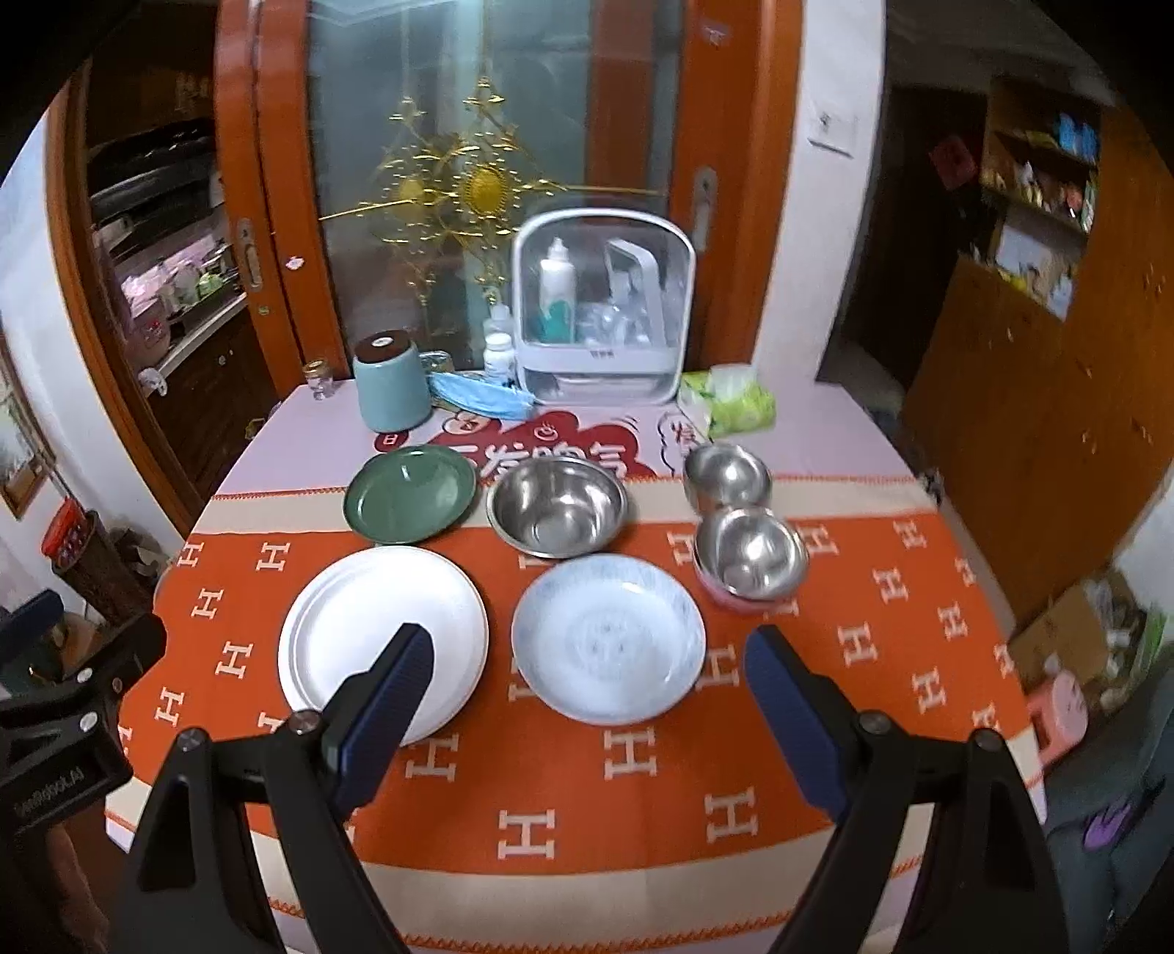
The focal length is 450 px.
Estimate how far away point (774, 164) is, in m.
0.518
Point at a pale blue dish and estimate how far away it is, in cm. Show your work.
Position in the image: (608, 637)
Edges: (511, 639), (706, 639)
Span in the image = 706 - 511 = 195 px
True span ~ 17.9 cm
Distance from the camera = focal length * true span / span in the image = 450 * 17.9 / 195 = 41.3 cm
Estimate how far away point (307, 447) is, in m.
0.618
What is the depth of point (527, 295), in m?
0.581
